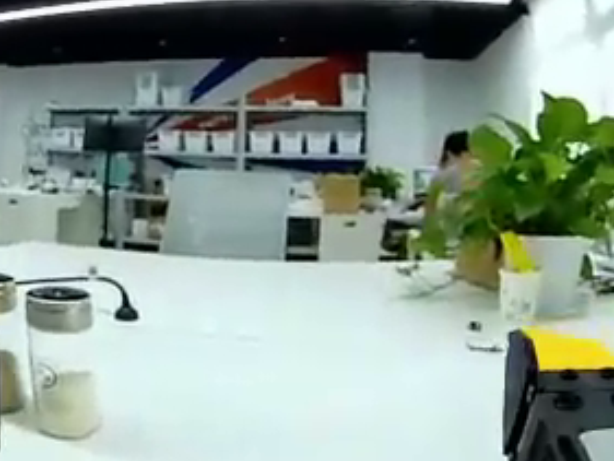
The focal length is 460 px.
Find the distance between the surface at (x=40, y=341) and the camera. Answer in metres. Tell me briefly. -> The z-distance from the camera to the surface at (x=40, y=341) is 0.3 meters.
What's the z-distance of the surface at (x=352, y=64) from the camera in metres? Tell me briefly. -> The distance from the camera to the surface at (x=352, y=64) is 5.4 meters.
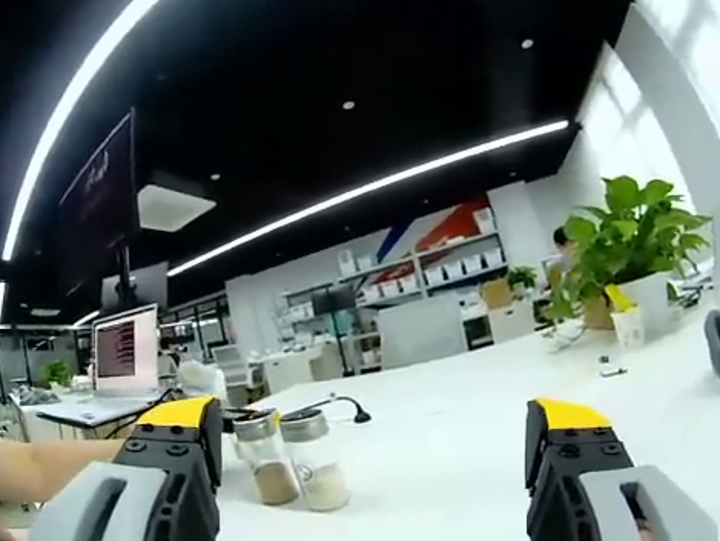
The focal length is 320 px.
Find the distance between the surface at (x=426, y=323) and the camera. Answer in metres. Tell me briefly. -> The z-distance from the camera to the surface at (x=426, y=323) is 1.6 meters.
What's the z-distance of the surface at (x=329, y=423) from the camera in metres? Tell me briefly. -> The distance from the camera to the surface at (x=329, y=423) is 0.7 meters.
